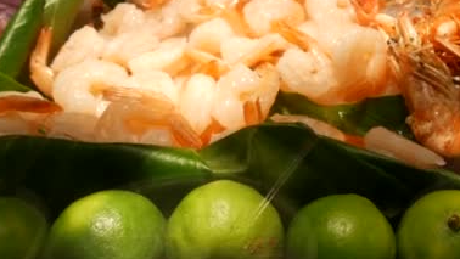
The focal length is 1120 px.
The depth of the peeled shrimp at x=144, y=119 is 50.3 centimetres.
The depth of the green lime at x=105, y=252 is 43.3 centimetres.
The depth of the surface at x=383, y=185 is 46.9 centimetres.
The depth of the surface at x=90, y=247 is 43.2 centimetres.
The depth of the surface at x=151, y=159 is 47.0 centimetres.
